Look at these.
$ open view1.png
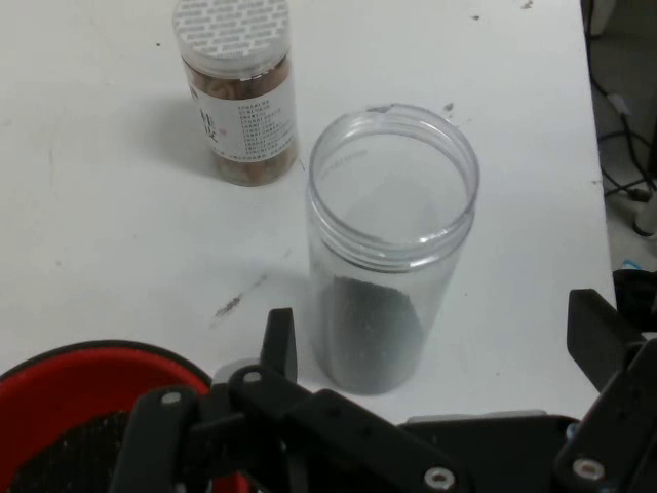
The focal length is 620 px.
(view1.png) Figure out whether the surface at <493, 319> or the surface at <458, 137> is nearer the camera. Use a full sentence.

The nearer to the camera, of the surface at <458, 137> and the surface at <493, 319>, is the surface at <458, 137>.

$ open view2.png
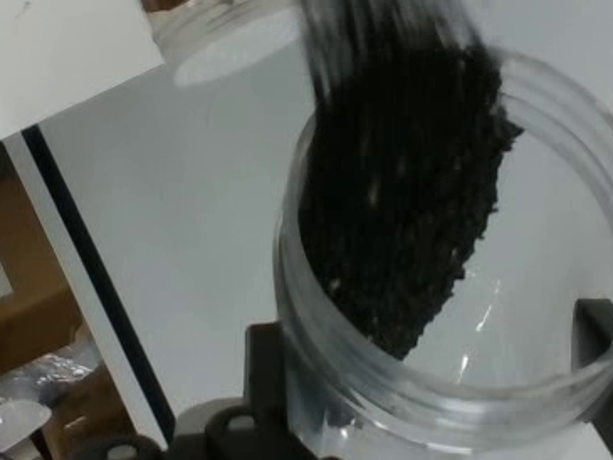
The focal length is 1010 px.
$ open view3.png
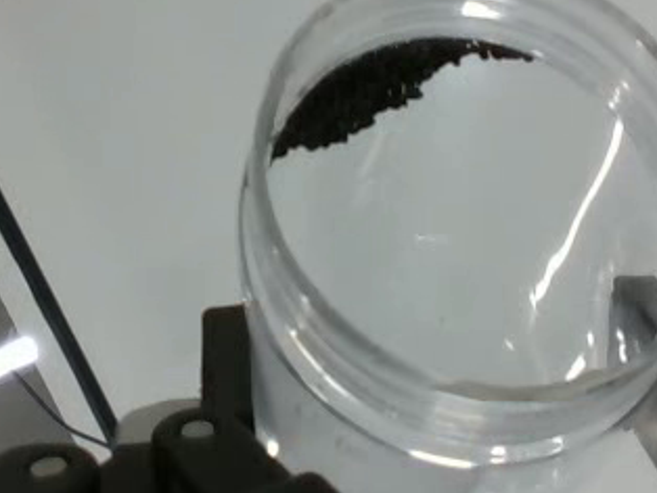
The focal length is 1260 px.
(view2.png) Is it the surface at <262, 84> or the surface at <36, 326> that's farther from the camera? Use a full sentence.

Of the surface at <262, 84> and the surface at <36, 326>, the one farther from the camera is the surface at <36, 326>.

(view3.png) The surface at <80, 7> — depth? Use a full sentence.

Seen from the camera, the surface at <80, 7> lies at a depth of 42.9 inches.

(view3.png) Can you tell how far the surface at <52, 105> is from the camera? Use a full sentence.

The distance between the lens and the surface at <52, 105> is 44.4 inches.

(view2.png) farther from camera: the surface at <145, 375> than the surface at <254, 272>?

no

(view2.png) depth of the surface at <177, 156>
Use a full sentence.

The camera's distance to the surface at <177, 156> comes out to 44.6 inches.

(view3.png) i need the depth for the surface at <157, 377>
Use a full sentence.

The distance from the camera to the surface at <157, 377> is 49.4 inches.

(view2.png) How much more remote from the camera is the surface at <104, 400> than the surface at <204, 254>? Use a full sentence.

From the camera, the surface at <104, 400> is more distant than the surface at <204, 254> by 29.2 inches.

